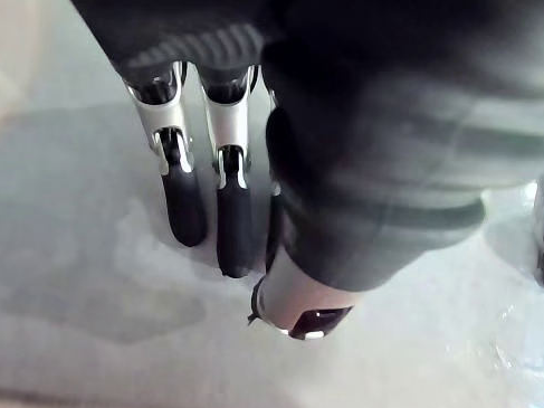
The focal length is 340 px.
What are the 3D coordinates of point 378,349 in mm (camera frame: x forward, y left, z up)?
(140, -44, -61)

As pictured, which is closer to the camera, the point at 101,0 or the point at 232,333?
the point at 101,0

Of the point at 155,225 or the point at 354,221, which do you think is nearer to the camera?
the point at 354,221

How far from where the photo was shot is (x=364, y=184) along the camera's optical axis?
2.50 inches

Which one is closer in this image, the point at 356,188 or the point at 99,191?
the point at 356,188

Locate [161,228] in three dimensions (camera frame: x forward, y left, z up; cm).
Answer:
(14.2, 4.6, -1.0)

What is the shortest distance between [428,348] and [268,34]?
13.9 cm

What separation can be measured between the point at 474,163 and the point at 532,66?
18 millimetres

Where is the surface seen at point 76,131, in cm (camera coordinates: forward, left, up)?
(14.5, 8.3, 3.1)

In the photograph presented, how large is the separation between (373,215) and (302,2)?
0.040 metres

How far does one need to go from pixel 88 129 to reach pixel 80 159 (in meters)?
0.014

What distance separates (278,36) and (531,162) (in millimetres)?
53

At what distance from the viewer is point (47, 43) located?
15.0 centimetres

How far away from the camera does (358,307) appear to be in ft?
0.471

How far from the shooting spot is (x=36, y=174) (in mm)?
141

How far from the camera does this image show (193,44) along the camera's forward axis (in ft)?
0.272

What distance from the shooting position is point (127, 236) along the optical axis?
14.0cm

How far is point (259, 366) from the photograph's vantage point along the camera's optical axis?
0.440 feet

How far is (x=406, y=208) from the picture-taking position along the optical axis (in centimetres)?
6.6

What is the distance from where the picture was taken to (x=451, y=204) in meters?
0.067

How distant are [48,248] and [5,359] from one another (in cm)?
4.2
